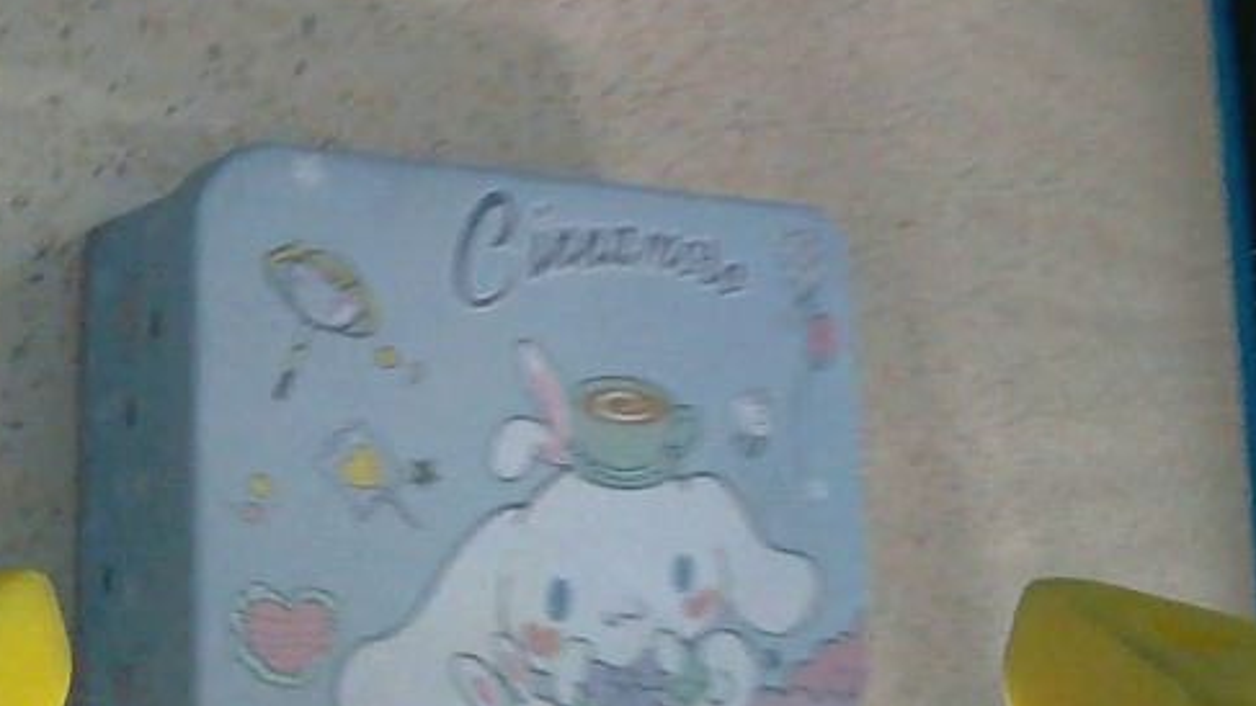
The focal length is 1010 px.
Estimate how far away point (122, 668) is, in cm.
18.0
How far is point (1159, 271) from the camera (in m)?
0.585
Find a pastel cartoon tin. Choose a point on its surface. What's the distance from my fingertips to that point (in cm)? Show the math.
Where the fingertips would meet: pixel (531, 627), depth ≈ 9.3 cm
Pastel cartoon tin: pixel (470, 557), depth ≈ 18.2 cm
Ahead = object depth - fingertip depth = 18.2 - 9.3 = 8.9 cm
Right of the fingertips ≈ -1.0 cm
Down from the fingertips ≈ 2.0 cm
Distance = sqrt(ahead^2 + right^2 + down^2) = sqrt(8.9^2 + (-1.0)^2 + 2.0^2) = 9.2 cm
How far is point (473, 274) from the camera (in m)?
0.188
